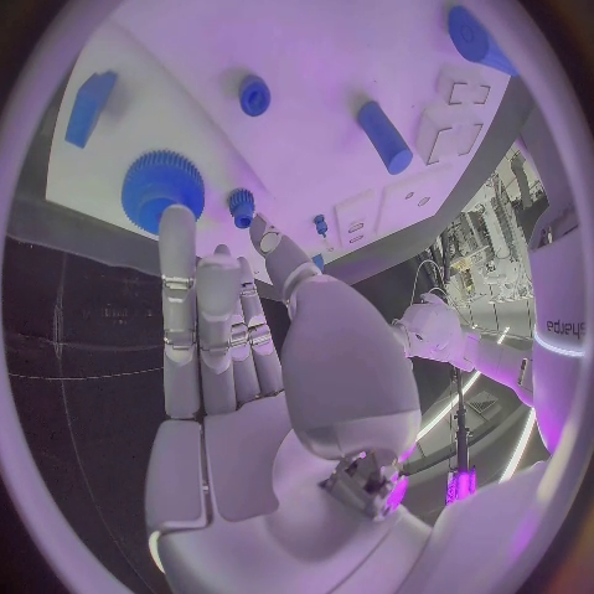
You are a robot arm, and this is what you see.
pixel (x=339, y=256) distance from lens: 336 mm.
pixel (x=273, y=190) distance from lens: 118 mm.
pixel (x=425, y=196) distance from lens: 194 mm.
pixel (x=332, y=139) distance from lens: 91 mm.
